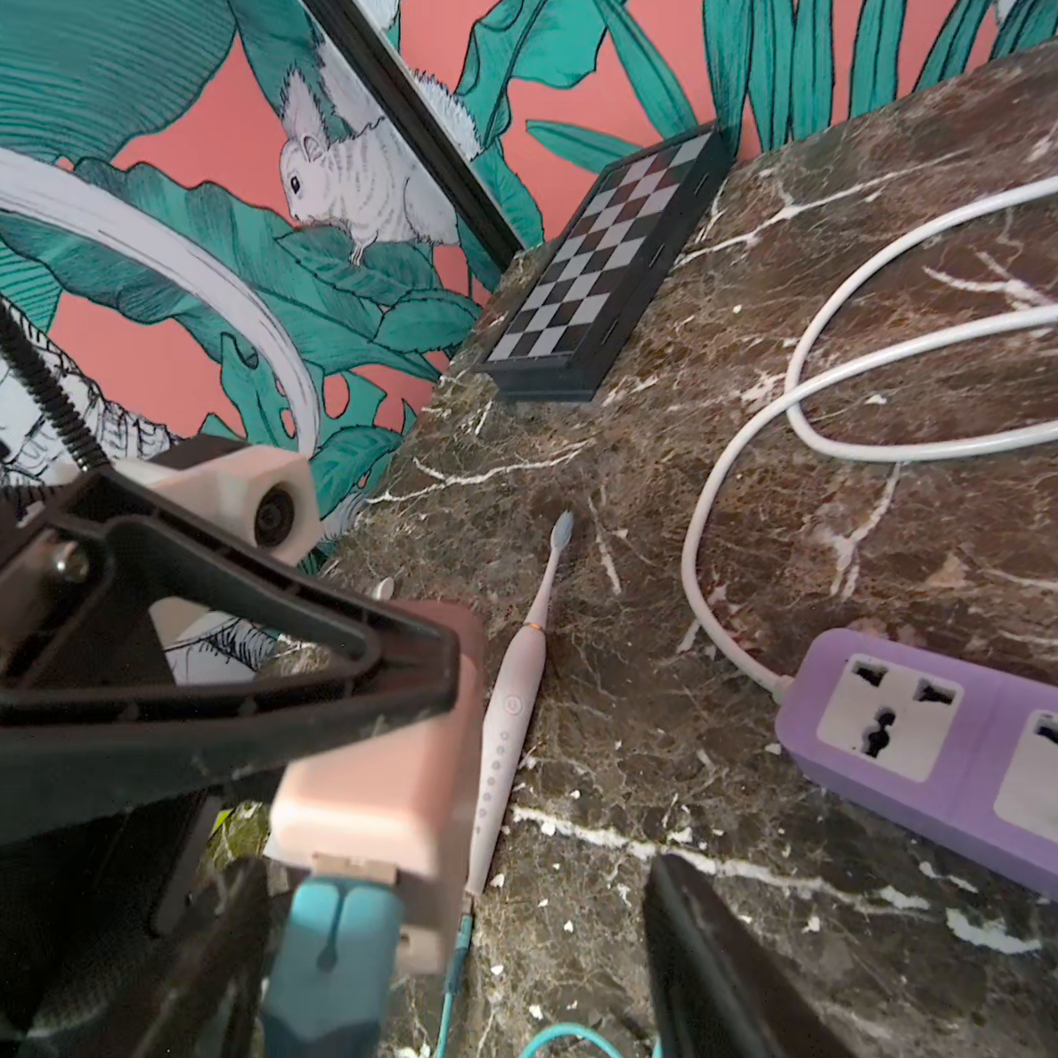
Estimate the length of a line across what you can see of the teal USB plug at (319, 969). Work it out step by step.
Physical size ≈ 1.6 cm
Edge pixels: (273, 961), (390, 982)
Size in pixels = √((390 - 273)² + (982 - 961)²) = 119 px
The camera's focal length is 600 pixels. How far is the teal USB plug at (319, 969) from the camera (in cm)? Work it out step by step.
Depth = focal length · physical size / size in pixels = 600 · 1.6 / 119 = 8.1 cm
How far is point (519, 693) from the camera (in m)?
0.331
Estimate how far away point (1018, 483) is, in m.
0.241
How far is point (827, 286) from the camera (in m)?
0.368
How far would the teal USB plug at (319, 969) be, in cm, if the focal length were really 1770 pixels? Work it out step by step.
Depth = focal length · physical size / size in pixels = 1770 · 1.6 / 119 = 23.8 cm
